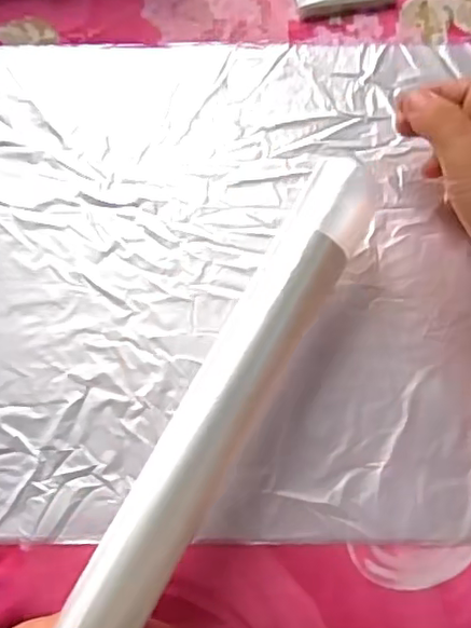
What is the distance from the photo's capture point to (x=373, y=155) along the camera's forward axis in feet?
1.333

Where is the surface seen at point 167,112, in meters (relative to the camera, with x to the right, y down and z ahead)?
(-0.043, -0.125, 0.423)

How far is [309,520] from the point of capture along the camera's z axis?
0.347m

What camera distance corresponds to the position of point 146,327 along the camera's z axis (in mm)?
384

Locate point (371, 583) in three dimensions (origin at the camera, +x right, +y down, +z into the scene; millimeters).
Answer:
(75, 149, 337)

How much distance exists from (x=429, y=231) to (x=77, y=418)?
0.238 metres

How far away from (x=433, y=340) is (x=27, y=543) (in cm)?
26.1

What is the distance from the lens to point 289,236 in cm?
35.1

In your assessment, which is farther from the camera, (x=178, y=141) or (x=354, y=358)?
(x=178, y=141)

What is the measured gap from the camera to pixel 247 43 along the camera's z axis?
432 mm

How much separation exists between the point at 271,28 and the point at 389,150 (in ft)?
0.368

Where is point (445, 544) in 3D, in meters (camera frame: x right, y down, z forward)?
(0.116, 0.127, 0.338)

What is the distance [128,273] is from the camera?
1.293ft

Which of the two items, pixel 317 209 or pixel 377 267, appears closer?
pixel 317 209

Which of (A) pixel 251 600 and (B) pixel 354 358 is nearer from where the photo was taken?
(A) pixel 251 600

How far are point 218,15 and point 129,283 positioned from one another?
18.6cm

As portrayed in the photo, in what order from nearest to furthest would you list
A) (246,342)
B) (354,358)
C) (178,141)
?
(246,342)
(354,358)
(178,141)

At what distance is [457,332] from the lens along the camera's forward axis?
0.372 meters

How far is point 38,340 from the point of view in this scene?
383mm

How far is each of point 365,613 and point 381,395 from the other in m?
0.122

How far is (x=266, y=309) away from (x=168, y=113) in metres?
0.161

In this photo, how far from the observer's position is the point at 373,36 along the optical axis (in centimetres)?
43.2

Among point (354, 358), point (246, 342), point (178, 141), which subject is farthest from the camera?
point (178, 141)
